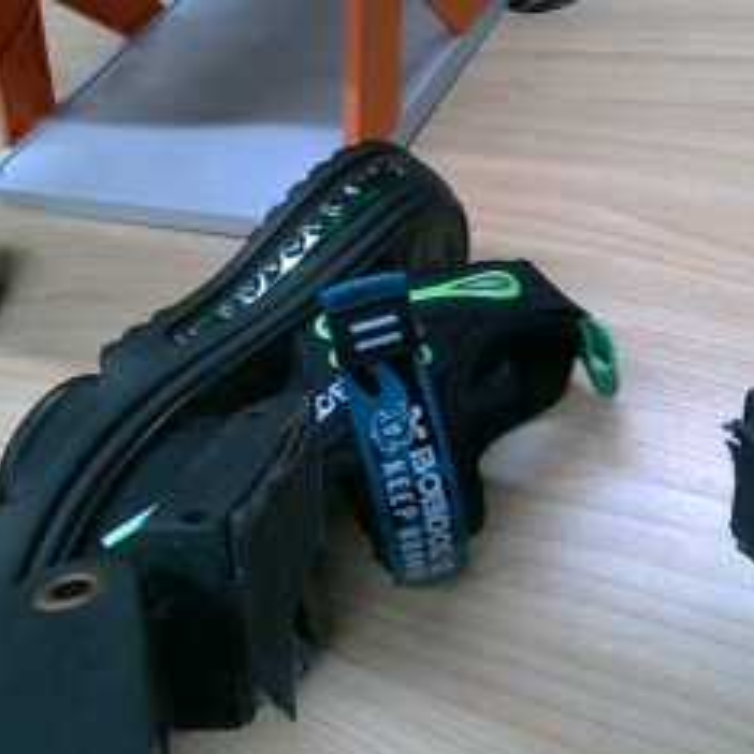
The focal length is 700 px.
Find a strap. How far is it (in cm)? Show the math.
Pixel: (378, 343)
Endpoints: (355, 440), (439, 419)
Size in the image = sqrt((439 - 355)**2 + (440 - 419)**2) = 87 px
Real size ~ 1.9 cm
Depth = focal length * real size / size in the image = 700 * 1.9 / 87 = 15.3 cm
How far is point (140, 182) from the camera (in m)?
0.338
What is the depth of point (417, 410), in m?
0.152
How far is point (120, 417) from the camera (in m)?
0.168
